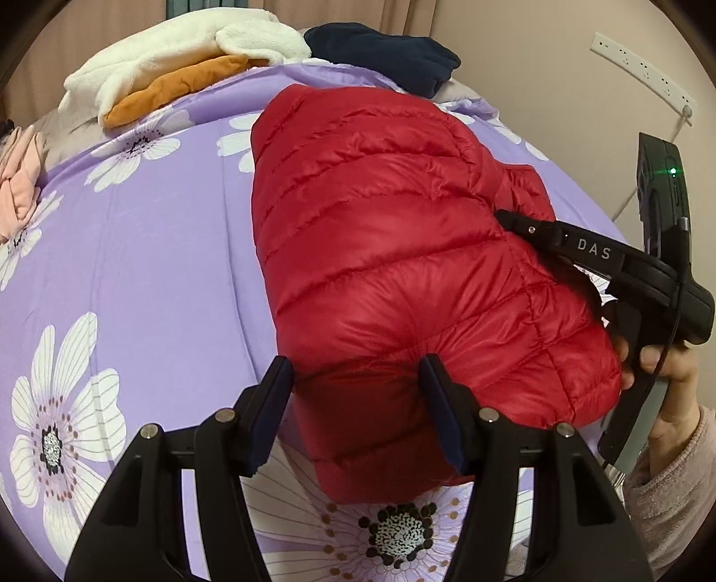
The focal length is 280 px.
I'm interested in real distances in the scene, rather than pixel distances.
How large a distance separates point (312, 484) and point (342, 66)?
60.7cm

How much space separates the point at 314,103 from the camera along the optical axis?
0.506 ft

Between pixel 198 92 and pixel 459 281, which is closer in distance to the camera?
pixel 459 281

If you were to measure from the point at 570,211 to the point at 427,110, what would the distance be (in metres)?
0.34

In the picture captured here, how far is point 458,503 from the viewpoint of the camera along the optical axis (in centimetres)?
13.1

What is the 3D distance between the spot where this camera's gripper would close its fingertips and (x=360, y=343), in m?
0.03

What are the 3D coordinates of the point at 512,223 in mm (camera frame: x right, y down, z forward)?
(109, -49, 170)

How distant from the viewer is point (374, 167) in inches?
5.12

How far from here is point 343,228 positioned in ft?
0.39

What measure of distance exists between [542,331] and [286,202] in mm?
153

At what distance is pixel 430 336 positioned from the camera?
0.11 metres

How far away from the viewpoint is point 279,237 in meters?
0.14

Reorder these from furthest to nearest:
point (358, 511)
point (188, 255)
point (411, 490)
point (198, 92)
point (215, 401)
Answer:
point (198, 92) > point (188, 255) > point (215, 401) > point (358, 511) > point (411, 490)

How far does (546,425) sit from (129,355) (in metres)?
0.28

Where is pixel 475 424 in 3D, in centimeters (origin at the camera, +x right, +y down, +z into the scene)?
(3.5, 3.8, 7.0)

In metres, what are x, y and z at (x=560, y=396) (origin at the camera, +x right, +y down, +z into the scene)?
(0.099, 0.051, 0.103)

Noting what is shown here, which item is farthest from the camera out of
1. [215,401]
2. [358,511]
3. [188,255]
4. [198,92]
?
[198,92]

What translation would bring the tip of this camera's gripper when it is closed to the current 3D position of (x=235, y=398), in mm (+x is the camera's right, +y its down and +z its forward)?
(-78, 32, 25)

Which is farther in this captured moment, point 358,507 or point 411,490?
point 358,507

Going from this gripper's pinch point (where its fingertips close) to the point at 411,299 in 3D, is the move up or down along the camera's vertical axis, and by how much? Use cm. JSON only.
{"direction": "up", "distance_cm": 3.2}

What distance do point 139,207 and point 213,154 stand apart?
5.04 inches

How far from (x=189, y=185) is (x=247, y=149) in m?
0.10

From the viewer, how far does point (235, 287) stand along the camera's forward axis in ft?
0.66

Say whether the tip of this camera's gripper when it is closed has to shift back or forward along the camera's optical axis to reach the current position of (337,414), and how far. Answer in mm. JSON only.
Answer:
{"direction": "back", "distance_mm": 25}

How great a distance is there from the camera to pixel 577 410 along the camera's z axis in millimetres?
99

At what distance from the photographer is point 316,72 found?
1.266 feet

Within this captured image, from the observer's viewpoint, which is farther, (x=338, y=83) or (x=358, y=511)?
(x=338, y=83)
